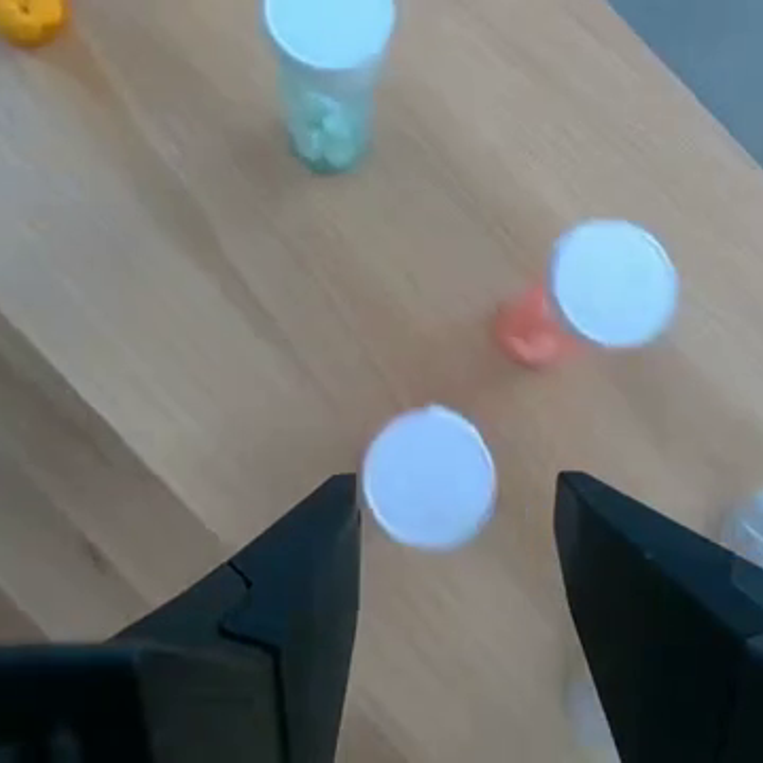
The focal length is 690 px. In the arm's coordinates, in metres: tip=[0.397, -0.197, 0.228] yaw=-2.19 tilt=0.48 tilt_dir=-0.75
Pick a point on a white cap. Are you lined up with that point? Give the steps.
White cap: pixel (613, 274)
Going straight down, the gripper lands at: (463, 498)
Offset right in the image ≈ 0.033 m
Offset up in the image ≈ 0.045 m
Image right, in the arm's axes = (cos(yaw), sin(yaw)) = (cos(-2.19), sin(-2.19)) = (-0.580, -0.814)
Image up, in the arm's axes = (-sin(yaw), cos(yaw)) = (0.814, -0.580)
Move = offset right * image right + offset up * image up = 0.033 * (-0.580, -0.814) + 0.045 * (0.814, -0.580) = (0.017, -0.053) m
Target = tip + move = (0.397, -0.197) + (0.017, -0.053) = (0.414, -0.250) m
Distance to move = sqrt(0.017^2 + (-0.053)^2) = 0.056 m
Lined up (within 0.02 m)? 0.056 >= 0.02, so no
